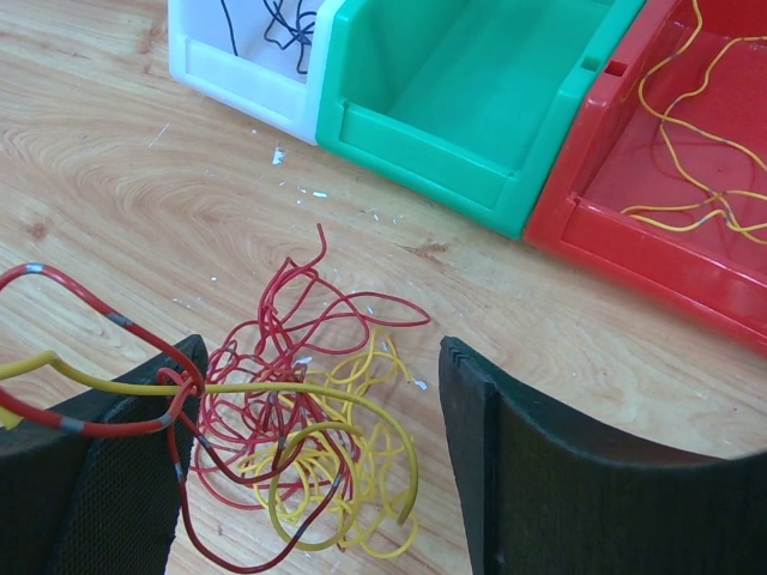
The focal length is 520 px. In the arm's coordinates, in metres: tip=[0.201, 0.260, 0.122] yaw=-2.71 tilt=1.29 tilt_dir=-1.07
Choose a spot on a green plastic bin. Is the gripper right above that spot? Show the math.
Green plastic bin: at (459, 78)
Going straight down, the gripper lands at: (385, 415)
Gap right in the image ≈ 0.052 m
Gap up in the image ≈ 0.195 m
Image right, in the arm's axes = (cos(yaw), sin(yaw)) = (cos(-2.71), sin(-2.71)) = (-0.908, -0.418)
Image up, in the arm's axes = (-sin(yaw), cos(yaw)) = (0.418, -0.908)
Move = gap right * image right + gap up * image up = 0.052 * (-0.908, -0.418) + 0.195 * (0.418, -0.908) = (0.034, -0.199) m
Goal = tip + move = (0.201, 0.260) + (0.034, -0.199) = (0.235, 0.061) m
Length of the move = sqrt(0.034^2 + (-0.199)^2) = 0.202 m
Lined up (within 0.02 m)? 0.202 >= 0.02, so no
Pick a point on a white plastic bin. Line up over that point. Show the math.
White plastic bin: at (254, 80)
Going straight down, the gripper lands at: (385, 415)
Gap right in the image ≈ -0.062 m
Gap up in the image ≈ 0.181 m
Image right, in the arm's axes = (cos(yaw), sin(yaw)) = (cos(-2.71), sin(-2.71)) = (-0.908, -0.418)
Image up, in the arm's axes = (-sin(yaw), cos(yaw)) = (0.418, -0.908)
Move = gap right * image right + gap up * image up = -0.062 * (-0.908, -0.418) + 0.181 * (0.418, -0.908) = (0.132, -0.138) m
Goal = tip + move = (0.201, 0.260) + (0.132, -0.138) = (0.333, 0.122) m
Length of the move = sqrt(0.132^2 + (-0.138)^2) = 0.191 m
Already lined up (within 0.02 m)? 0.191 >= 0.02, so no
